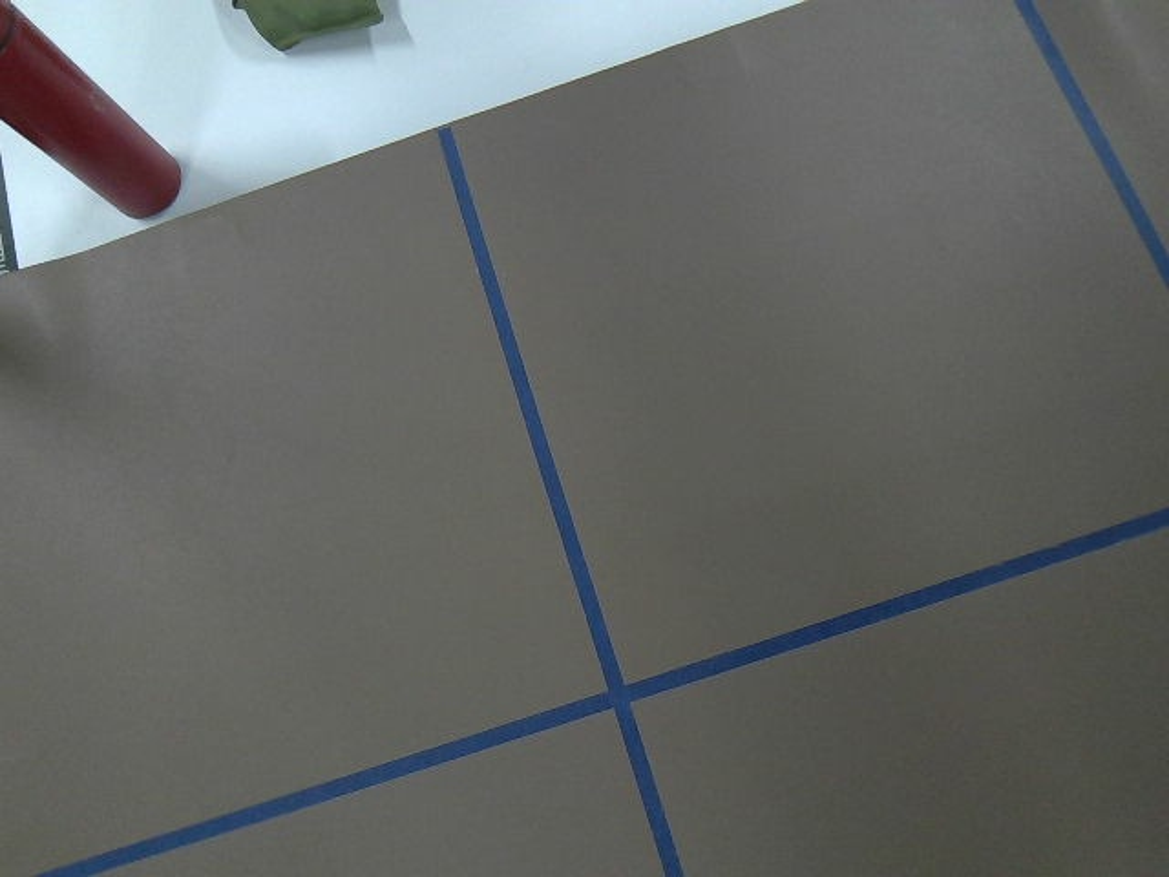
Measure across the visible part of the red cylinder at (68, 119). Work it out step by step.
Physical size ≈ 6.1 cm
Opposite edges: (40, 148), (99, 88)
Size in the image = √((99 - 40)² + (148 - 88)²) = 84 px
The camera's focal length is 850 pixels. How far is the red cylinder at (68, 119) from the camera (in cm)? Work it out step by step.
Depth = focal length · physical size / size in the image = 850 · 6.1 / 84 = 61.7 cm
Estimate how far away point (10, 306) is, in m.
0.60
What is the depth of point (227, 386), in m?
0.57
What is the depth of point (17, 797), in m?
0.52
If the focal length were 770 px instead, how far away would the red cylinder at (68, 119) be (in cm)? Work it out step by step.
Depth = focal length · physical size / size in the image = 770 · 6.1 / 84 = 55.9 cm
